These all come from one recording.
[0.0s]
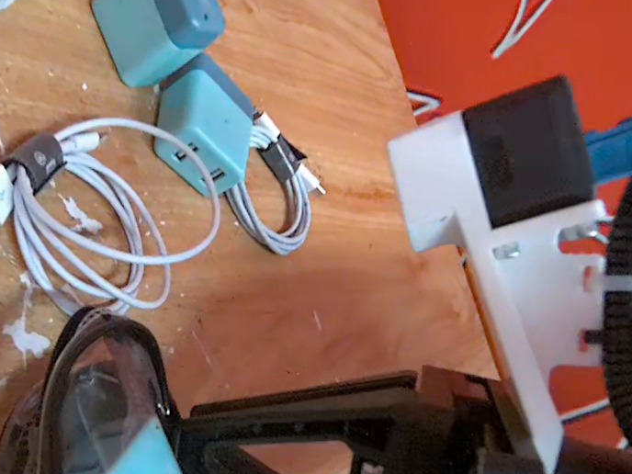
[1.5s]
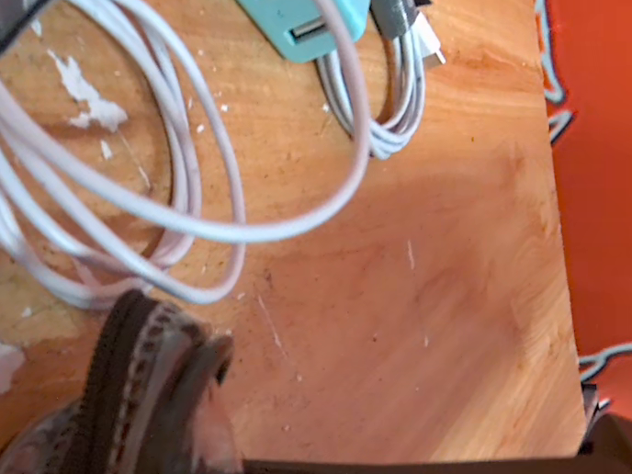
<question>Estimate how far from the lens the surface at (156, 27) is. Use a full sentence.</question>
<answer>The distance from the camera to the surface at (156, 27) comes out to 13.8 centimeters.</answer>
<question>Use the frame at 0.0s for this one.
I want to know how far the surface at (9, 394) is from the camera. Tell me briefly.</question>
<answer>The depth of the surface at (9, 394) is 16.9 centimeters.</answer>
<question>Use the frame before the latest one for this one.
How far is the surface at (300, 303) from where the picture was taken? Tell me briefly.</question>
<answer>The surface at (300, 303) sits 34.1 centimeters from the camera.</answer>
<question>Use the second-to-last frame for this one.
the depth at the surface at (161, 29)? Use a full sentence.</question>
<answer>Relative to the camera, the surface at (161, 29) sits at a depth of 26.1 centimeters.</answer>
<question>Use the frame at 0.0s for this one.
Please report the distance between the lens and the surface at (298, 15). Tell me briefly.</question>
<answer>The surface at (298, 15) is at a depth of 47.8 centimeters.</answer>
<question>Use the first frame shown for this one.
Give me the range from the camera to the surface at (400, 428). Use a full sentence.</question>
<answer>The distance from the camera to the surface at (400, 428) comes out to 18.2 centimeters.</answer>
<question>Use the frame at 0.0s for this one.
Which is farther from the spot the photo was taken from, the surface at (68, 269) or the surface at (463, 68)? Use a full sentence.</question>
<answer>Between the surface at (68, 269) and the surface at (463, 68), the one lying at greater depth is the surface at (463, 68).</answer>
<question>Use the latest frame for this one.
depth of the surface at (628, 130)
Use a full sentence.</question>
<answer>In camera coordinates, the surface at (628, 130) has a depth of 58.3 centimeters.</answer>
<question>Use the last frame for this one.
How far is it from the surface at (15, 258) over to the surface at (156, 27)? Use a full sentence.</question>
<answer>The 3D distance between the surface at (15, 258) and the surface at (156, 27) comes to 6.2 centimeters.</answer>
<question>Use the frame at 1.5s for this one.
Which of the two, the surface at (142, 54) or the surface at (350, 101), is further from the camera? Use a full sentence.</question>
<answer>Of the surface at (142, 54) and the surface at (350, 101), the more remote from the camera is the surface at (350, 101).</answer>
